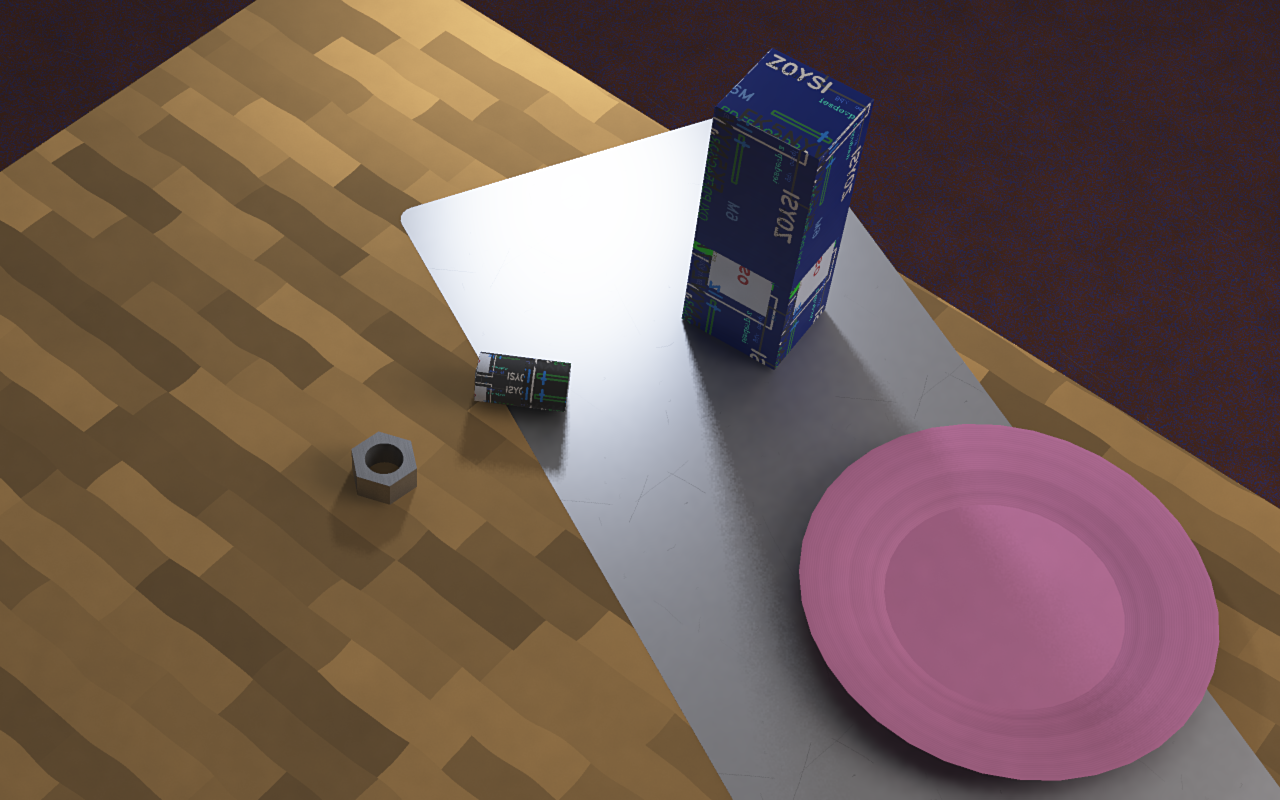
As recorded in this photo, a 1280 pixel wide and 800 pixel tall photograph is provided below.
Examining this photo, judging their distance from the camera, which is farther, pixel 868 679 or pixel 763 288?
pixel 763 288

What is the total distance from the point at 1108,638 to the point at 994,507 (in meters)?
0.116

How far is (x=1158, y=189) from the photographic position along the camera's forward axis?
9.415 ft

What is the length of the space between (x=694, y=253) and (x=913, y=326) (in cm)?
17.7

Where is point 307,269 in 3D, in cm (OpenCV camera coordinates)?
(-23.1, -9.1, 148.5)

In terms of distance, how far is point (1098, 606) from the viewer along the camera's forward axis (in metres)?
1.361

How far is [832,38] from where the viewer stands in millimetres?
3002

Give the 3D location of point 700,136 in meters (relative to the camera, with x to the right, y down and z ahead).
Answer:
(0.045, -0.198, 1.601)

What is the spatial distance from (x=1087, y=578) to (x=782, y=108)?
36.0 cm

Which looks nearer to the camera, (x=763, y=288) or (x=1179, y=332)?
(x=763, y=288)

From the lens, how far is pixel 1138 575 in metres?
1.373

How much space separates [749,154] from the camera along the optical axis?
52.66 inches

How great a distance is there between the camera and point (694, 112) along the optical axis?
9.463 feet

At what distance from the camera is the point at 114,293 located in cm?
145.7

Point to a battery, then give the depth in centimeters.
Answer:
(522, 381), 140.1 centimeters

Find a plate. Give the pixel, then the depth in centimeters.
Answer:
[1009, 602], 135.7 centimeters

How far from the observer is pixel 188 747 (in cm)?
124.7

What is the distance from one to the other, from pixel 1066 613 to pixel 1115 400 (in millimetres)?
1321
